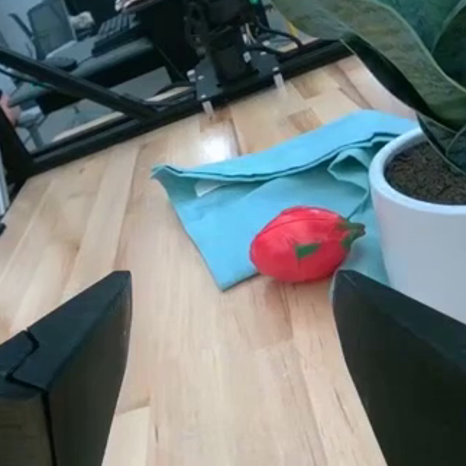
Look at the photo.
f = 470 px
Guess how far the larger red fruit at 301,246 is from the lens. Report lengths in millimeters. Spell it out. two hundred ninety-four millimetres
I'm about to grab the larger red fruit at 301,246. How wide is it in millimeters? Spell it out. sixty-two millimetres
